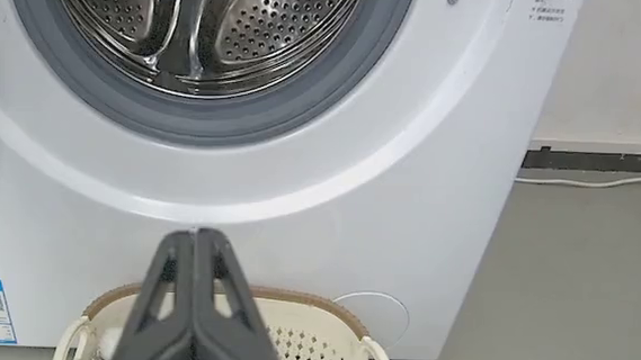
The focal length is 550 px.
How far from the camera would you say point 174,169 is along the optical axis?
1.722 feet

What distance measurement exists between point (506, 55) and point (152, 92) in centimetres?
30.8

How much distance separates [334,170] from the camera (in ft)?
1.806

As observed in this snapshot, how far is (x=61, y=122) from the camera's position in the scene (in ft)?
1.584

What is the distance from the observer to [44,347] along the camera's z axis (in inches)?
25.13

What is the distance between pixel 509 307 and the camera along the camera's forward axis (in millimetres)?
864

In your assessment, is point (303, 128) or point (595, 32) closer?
point (303, 128)

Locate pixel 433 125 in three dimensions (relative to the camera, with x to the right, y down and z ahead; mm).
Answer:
(97, -47, 525)

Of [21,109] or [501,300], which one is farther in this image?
[501,300]

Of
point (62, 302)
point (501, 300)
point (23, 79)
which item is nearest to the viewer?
point (23, 79)

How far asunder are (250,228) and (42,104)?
0.769 feet

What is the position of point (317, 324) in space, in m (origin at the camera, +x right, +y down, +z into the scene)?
(-0.004, 0.157, 0.594)

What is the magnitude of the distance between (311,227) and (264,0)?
1.227 ft

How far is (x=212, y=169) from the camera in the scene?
53.1 centimetres

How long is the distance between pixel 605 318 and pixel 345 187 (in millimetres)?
545

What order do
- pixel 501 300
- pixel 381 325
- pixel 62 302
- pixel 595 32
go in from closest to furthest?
pixel 62 302, pixel 381 325, pixel 501 300, pixel 595 32

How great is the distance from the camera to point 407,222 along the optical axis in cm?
57.8

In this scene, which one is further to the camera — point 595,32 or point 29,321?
point 595,32

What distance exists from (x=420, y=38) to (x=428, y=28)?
0.40 inches

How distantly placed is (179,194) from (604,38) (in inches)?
35.51

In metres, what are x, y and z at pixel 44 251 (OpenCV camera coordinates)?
(-0.290, 0.076, 0.535)

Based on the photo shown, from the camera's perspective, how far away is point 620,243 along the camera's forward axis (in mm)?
1050

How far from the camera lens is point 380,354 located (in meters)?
0.521
